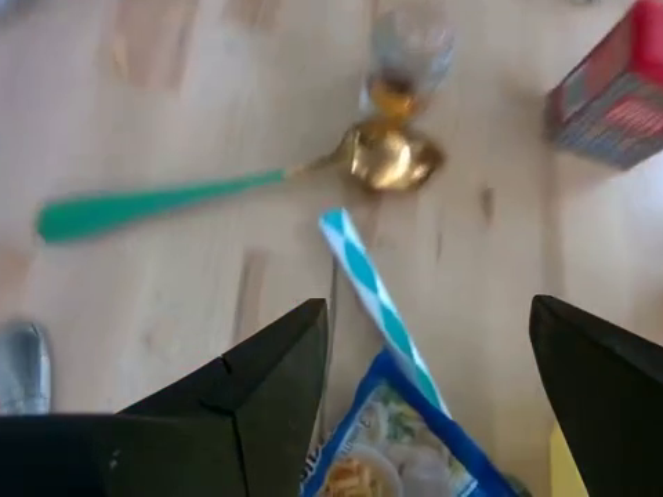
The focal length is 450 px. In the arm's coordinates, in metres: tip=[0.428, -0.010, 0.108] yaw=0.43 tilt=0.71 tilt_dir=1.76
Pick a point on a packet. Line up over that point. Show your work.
Packet: at (397, 453)
Going straight down, the gripper lands at: (375, 355)
Offset right in the picture ~ 0.007 m
Offset up in the picture ~ -0.040 m
Picture right, in the arm's axes = (cos(yaw), sin(yaw)) = (cos(0.43), sin(0.43)) = (0.909, 0.417)
Picture up, in the arm's axes = (-sin(yaw), cos(yaw)) = (-0.417, 0.909)
Move = offset right * picture right + offset up * picture up = 0.007 * (0.909, 0.417) + (-0.040) * (-0.417, 0.909) = (0.023, -0.033) m
Goal = tip + move = (0.428, -0.010) + (0.023, -0.033) = (0.451, -0.043) m
Distance to move = sqrt(0.023**2 + (-0.033)**2) = 0.040 m
Lined up before moving (within 0.02 m)? 0.040 >= 0.02, so no
